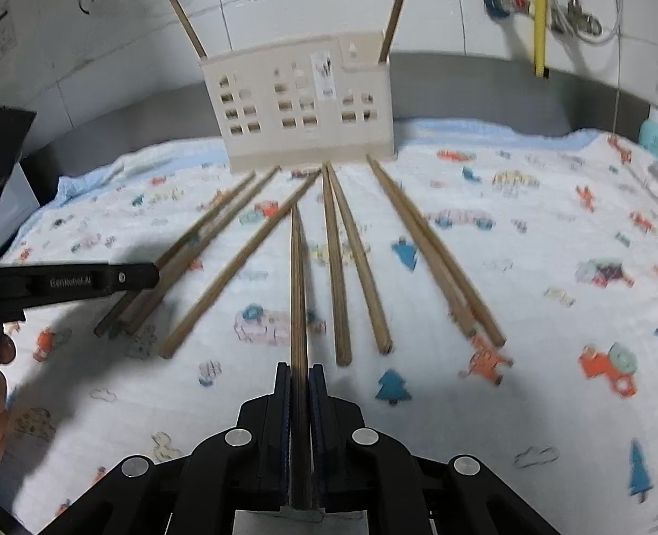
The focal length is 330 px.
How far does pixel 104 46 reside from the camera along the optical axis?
0.349 meters

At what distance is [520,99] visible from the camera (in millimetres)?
390

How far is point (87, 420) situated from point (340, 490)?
0.161 metres

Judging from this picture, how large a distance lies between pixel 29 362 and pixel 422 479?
10.73 inches

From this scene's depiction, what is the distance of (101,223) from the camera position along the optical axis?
33.0cm

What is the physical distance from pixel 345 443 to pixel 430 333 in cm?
10.2

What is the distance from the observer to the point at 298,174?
33.9 cm

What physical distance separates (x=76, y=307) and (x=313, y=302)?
19.9cm

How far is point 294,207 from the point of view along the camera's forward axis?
280 millimetres

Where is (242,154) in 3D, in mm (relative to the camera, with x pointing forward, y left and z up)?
(353, 96, 130)

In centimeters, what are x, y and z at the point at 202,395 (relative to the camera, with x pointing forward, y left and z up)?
(14.9, 6.3, -6.4)

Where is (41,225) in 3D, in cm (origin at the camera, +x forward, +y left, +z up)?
(38.1, 45.6, 7.9)

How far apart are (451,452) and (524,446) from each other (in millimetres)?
35

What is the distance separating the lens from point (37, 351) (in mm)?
176

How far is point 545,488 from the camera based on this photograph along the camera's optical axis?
92mm

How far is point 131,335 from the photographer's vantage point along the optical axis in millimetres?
185

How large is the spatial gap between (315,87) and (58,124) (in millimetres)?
509

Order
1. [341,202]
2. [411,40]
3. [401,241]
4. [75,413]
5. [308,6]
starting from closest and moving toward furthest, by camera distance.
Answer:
[75,413], [401,241], [341,202], [308,6], [411,40]

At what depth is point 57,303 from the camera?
0.349 ft

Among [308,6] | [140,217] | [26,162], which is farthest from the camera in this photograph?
[26,162]

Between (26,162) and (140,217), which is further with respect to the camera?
(26,162)

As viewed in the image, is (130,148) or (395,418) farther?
(130,148)

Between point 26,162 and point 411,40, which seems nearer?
point 411,40
